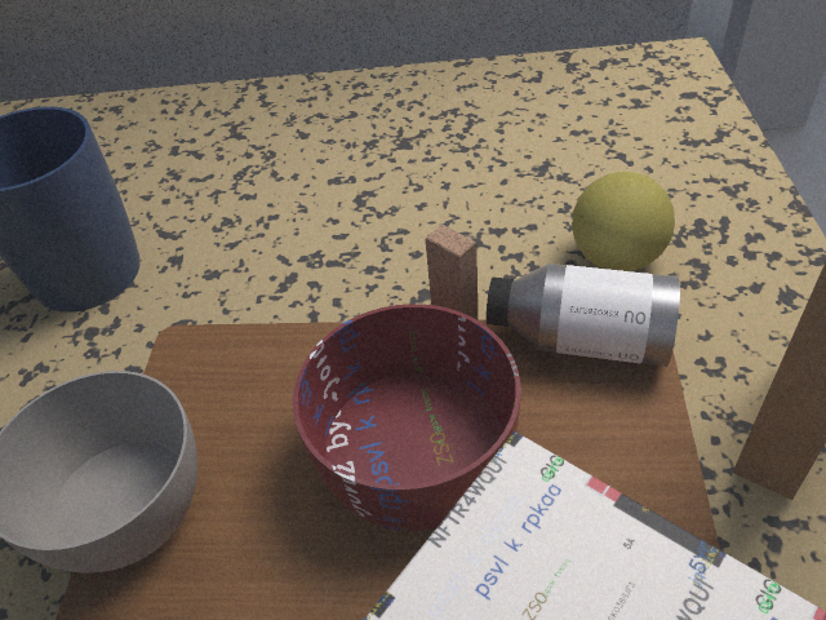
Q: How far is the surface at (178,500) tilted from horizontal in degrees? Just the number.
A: 82
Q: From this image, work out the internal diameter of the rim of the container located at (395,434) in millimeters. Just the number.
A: 115
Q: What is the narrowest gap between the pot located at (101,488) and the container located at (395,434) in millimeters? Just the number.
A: 56
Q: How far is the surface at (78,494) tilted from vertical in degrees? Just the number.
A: 90
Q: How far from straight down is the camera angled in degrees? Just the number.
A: 43
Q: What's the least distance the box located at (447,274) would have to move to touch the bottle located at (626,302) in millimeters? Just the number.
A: 9
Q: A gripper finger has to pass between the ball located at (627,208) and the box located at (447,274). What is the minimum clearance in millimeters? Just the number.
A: 81
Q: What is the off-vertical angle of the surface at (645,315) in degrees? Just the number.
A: 51
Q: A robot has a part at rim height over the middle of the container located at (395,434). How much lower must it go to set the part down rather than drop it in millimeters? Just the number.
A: 53
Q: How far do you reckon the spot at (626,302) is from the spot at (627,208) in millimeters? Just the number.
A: 75
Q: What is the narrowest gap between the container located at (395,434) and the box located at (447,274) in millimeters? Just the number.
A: 28
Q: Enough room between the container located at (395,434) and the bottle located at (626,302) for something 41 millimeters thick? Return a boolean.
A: False
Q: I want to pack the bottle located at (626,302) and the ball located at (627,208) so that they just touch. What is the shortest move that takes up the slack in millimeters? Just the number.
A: 21
